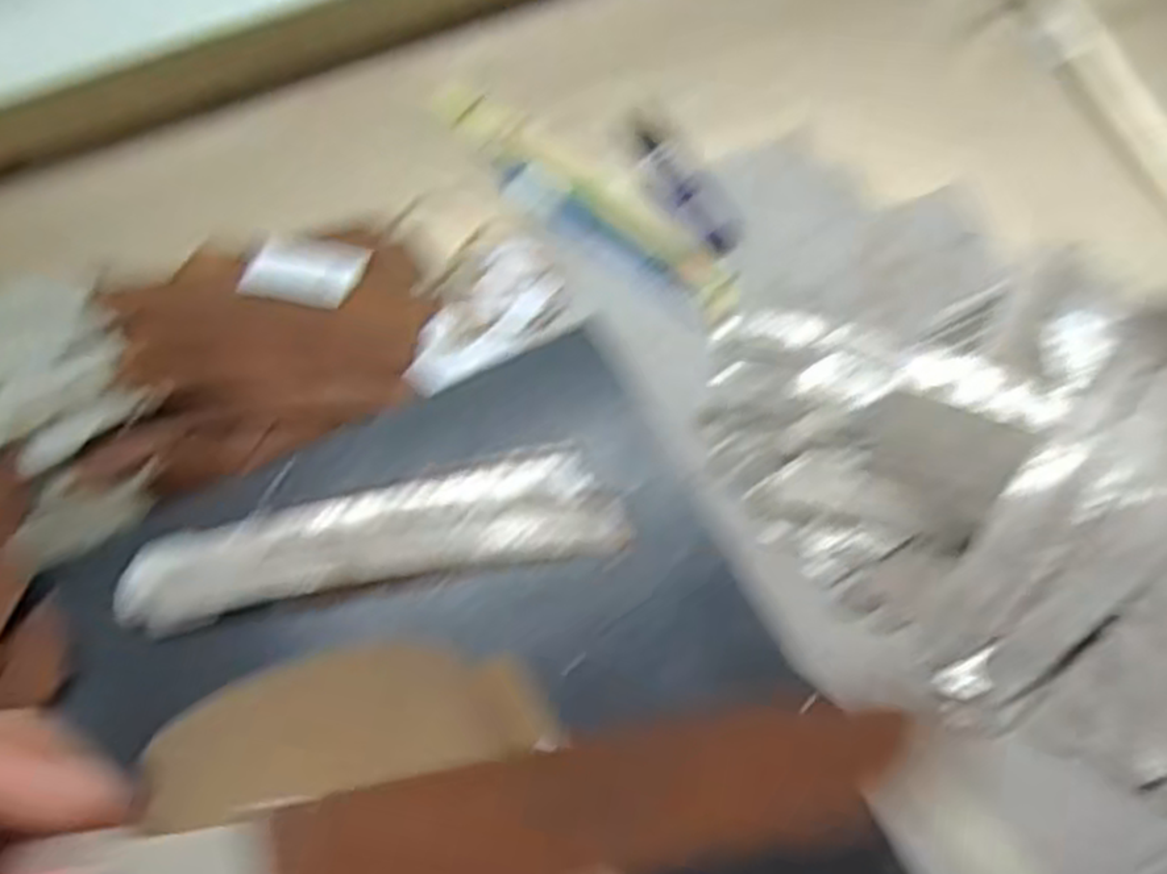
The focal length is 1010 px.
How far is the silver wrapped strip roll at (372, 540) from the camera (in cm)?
43.9
